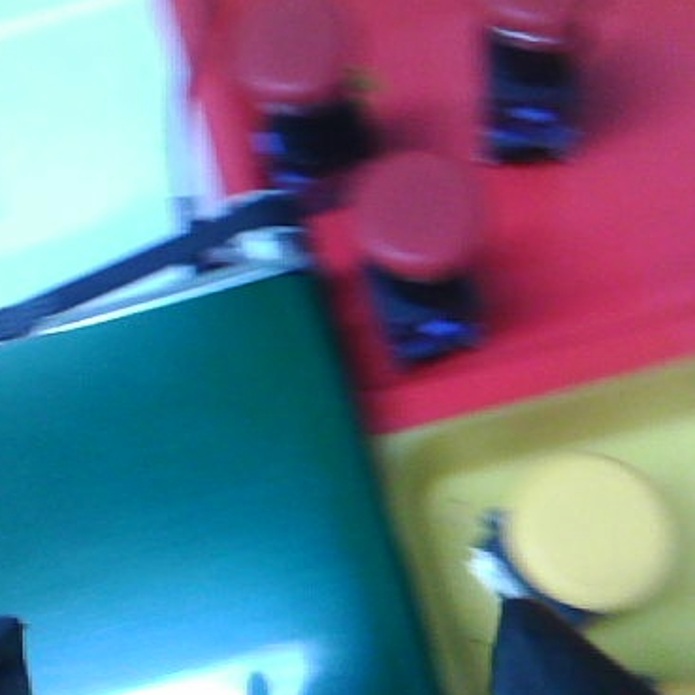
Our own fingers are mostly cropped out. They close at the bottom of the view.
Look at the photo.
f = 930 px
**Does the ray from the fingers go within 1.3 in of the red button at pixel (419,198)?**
No

